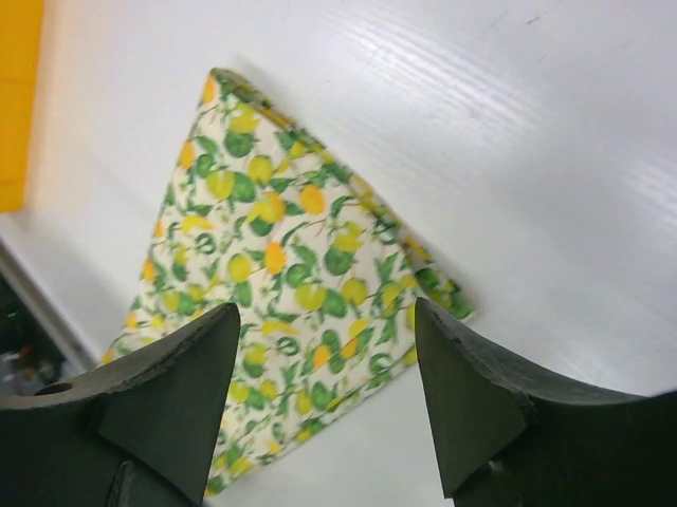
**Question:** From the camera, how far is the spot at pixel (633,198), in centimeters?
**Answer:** 19.7 cm

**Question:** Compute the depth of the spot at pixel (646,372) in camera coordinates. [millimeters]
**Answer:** 210 mm

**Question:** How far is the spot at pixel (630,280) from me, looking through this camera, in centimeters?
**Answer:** 20.5 cm

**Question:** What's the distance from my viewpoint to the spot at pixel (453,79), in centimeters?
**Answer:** 22.6 cm

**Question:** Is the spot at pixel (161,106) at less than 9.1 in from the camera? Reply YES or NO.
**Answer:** NO

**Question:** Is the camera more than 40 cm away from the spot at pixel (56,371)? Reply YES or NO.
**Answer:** YES

